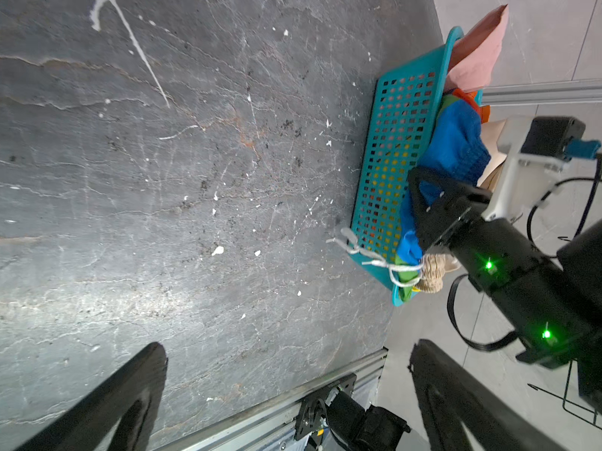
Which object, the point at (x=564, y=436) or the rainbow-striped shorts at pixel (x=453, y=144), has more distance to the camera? the point at (x=564, y=436)
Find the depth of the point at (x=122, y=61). 0.159 m
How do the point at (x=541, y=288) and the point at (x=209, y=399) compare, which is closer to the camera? the point at (x=541, y=288)
